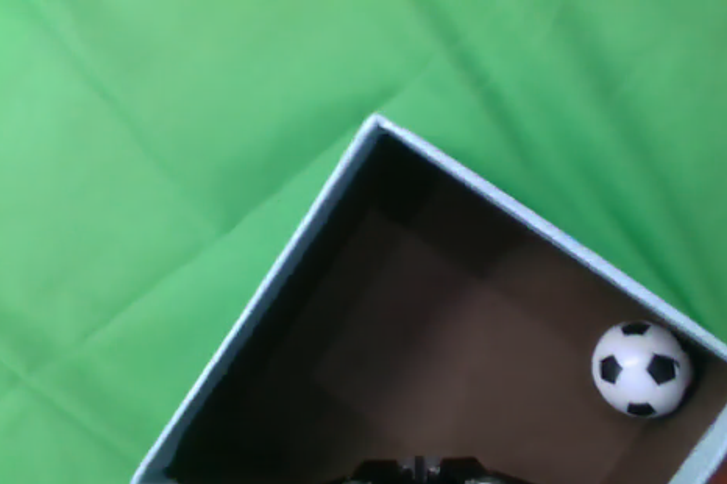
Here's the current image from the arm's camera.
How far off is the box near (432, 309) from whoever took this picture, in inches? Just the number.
11

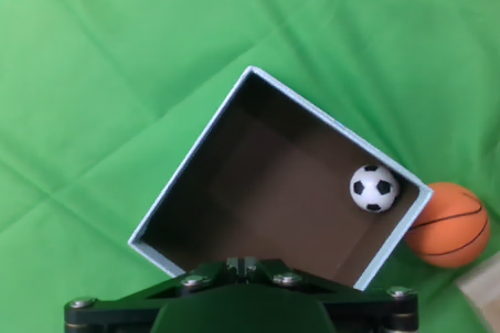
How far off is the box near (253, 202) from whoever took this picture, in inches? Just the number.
16

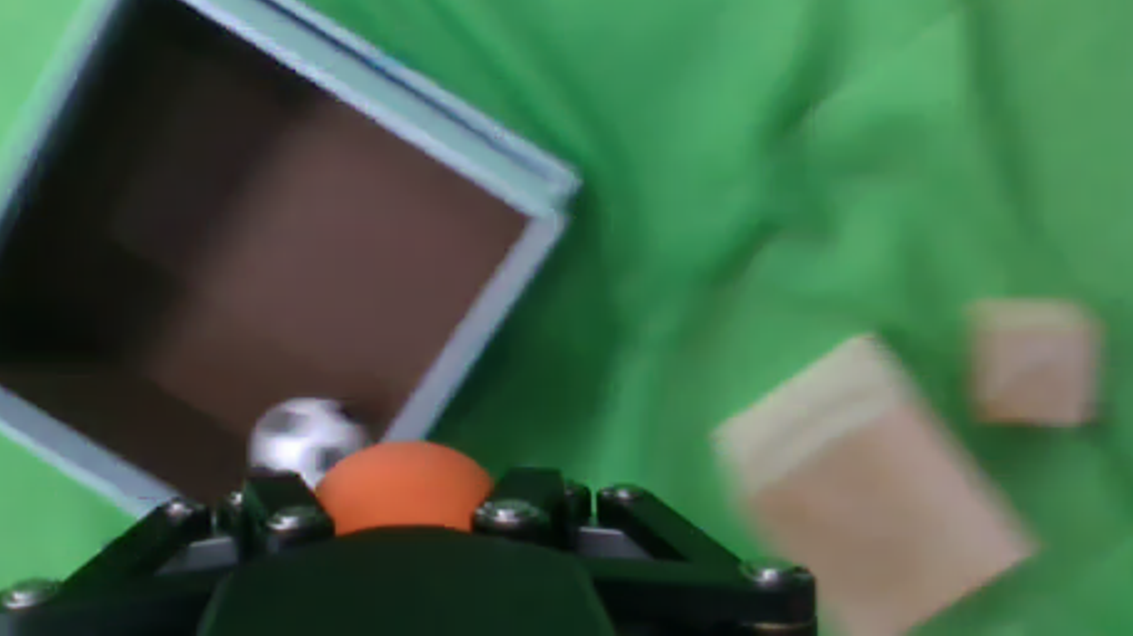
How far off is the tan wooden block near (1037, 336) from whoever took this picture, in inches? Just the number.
14

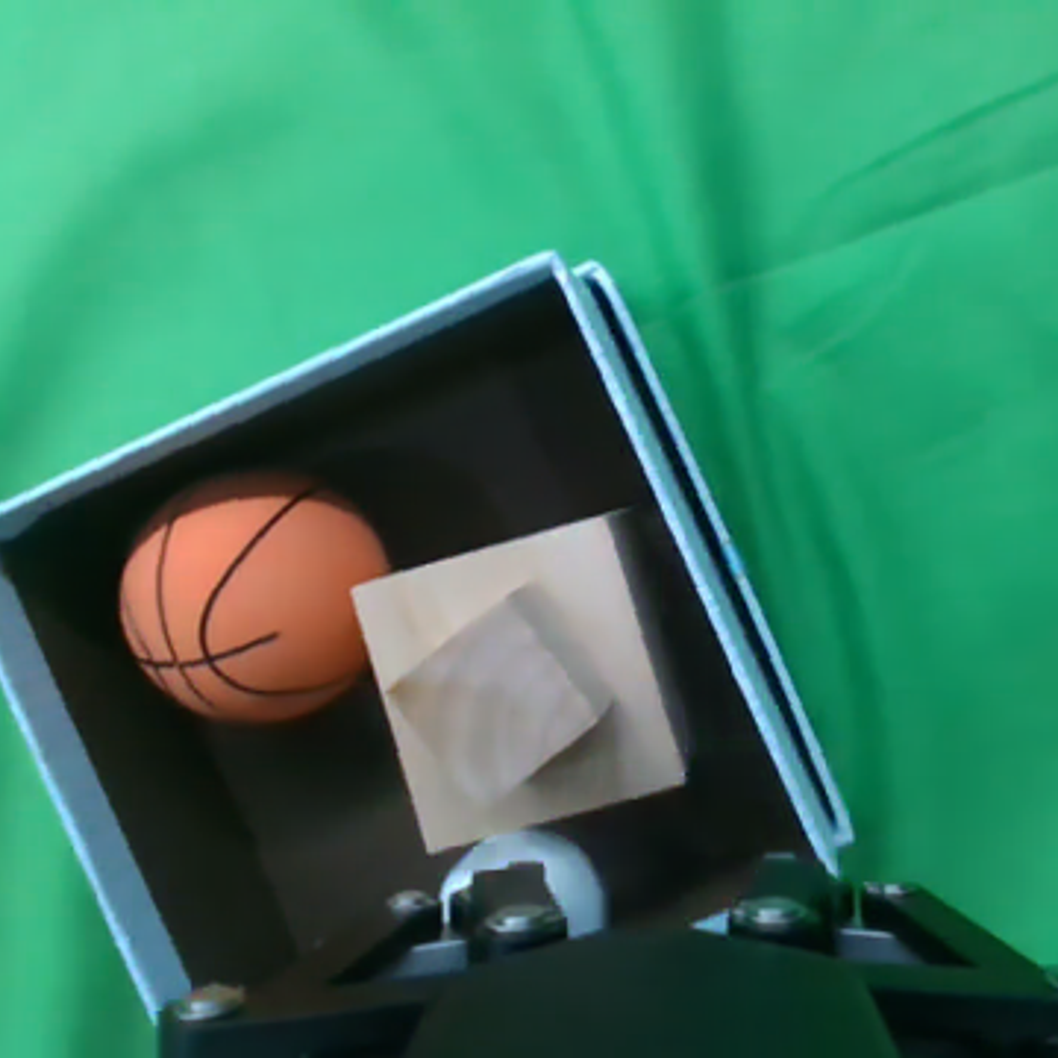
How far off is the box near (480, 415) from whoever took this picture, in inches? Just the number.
14

